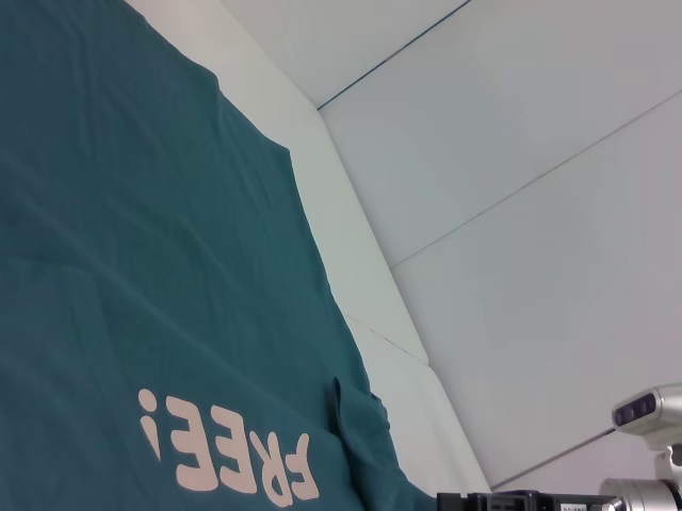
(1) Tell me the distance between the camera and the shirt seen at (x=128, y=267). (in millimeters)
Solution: 399
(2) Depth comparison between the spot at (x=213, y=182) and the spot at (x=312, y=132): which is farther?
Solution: spot at (x=312, y=132)
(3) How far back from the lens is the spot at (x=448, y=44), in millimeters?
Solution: 1098
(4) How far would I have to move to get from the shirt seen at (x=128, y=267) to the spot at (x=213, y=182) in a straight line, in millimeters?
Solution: 211
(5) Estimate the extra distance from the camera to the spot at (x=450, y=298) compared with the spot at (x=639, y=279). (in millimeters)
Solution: 137
